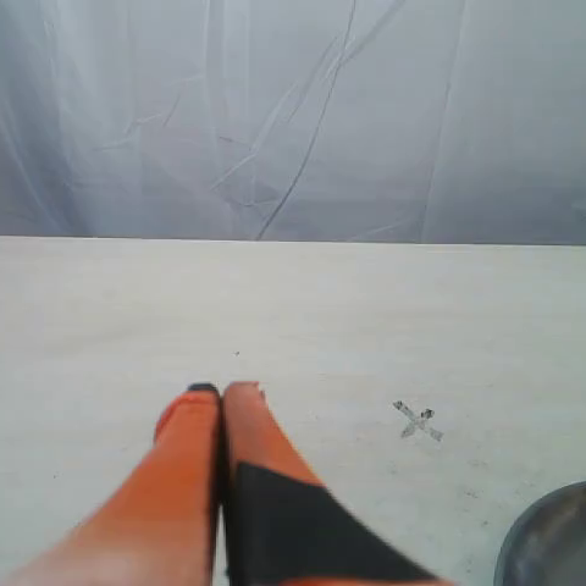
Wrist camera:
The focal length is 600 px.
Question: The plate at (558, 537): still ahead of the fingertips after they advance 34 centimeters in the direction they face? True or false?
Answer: False

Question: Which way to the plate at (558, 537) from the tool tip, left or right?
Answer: Right

